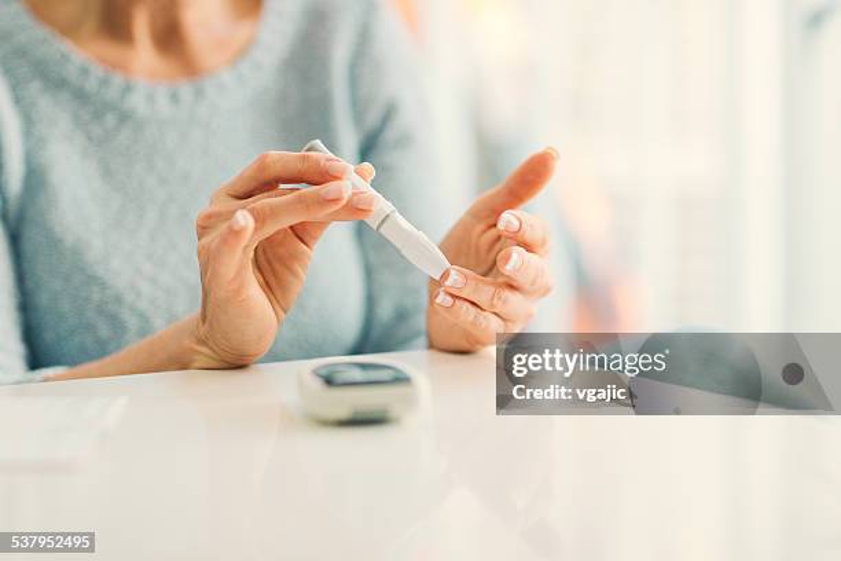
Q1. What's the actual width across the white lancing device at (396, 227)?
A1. 0.6 inches

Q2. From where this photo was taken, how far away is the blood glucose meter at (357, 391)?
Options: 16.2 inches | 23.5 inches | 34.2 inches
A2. 23.5 inches

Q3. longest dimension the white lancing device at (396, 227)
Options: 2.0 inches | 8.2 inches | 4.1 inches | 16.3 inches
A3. 4.1 inches

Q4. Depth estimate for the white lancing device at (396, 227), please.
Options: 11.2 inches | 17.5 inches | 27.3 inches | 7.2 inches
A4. 27.3 inches

